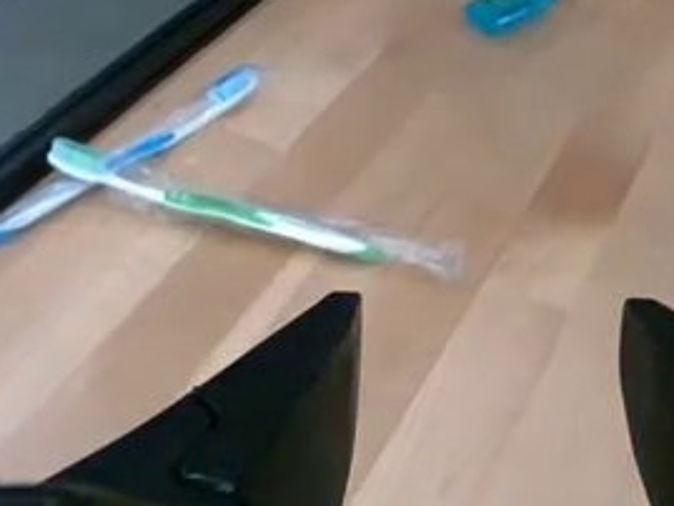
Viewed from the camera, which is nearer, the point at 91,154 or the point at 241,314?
the point at 241,314

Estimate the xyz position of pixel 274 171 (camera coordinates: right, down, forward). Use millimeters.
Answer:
(-35, -47, 471)

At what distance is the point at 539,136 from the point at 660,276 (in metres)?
0.120

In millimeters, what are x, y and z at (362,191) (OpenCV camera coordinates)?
(15, -35, 463)

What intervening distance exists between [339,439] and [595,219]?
0.394m

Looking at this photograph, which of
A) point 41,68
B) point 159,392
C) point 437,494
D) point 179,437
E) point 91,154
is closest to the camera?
point 179,437

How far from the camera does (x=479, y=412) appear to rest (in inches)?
14.92

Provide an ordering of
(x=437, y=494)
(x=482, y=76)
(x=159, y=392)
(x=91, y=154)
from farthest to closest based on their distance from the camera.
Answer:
(x=482, y=76) > (x=91, y=154) > (x=159, y=392) > (x=437, y=494)

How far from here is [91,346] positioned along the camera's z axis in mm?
397

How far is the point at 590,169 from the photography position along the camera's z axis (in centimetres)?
48.0

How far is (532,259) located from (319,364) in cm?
36.9

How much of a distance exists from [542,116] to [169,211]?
239 millimetres

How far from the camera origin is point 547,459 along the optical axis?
364 mm

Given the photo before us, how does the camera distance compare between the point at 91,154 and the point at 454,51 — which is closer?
the point at 91,154

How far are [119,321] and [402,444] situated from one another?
0.148 metres

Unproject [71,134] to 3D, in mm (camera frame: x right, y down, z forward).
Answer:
(-149, -68, 472)

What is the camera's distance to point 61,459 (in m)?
0.363

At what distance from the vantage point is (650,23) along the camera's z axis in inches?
22.76

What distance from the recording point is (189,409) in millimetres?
74

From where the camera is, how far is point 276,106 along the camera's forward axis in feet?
1.665

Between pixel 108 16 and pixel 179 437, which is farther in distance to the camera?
pixel 108 16

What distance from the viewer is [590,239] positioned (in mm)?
445

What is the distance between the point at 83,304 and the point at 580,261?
0.257 meters
